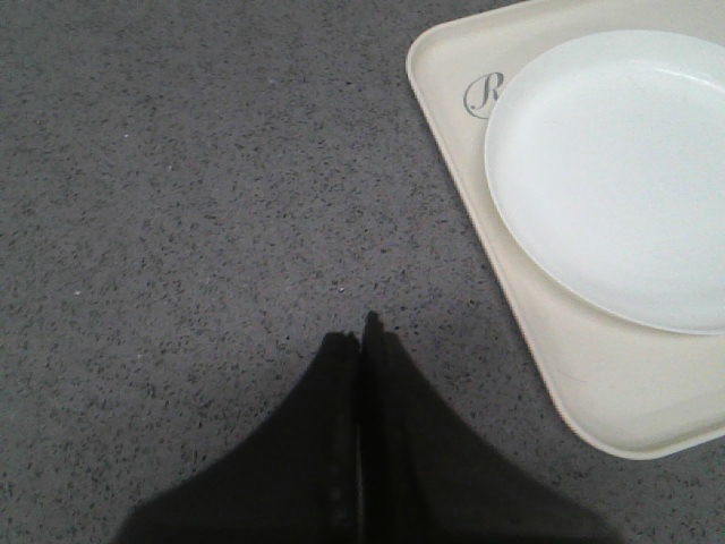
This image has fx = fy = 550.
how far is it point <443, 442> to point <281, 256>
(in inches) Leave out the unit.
9.3

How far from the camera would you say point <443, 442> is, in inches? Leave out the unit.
3.0

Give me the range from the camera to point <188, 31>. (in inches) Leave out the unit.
15.3

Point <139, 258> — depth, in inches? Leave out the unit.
12.2

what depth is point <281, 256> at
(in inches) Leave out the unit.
12.1

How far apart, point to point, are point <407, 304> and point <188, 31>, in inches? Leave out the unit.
9.9

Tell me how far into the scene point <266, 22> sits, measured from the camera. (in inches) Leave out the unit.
15.3

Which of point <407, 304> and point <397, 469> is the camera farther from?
point <407, 304>

